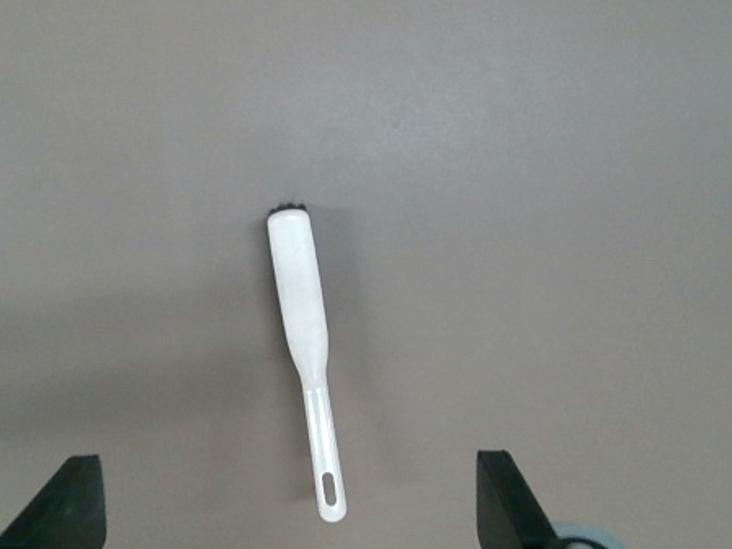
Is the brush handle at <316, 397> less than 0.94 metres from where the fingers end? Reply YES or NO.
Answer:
YES
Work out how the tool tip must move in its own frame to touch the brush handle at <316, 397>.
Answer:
left by 0.001 metres / down by 0.141 metres / forward by 0.408 metres
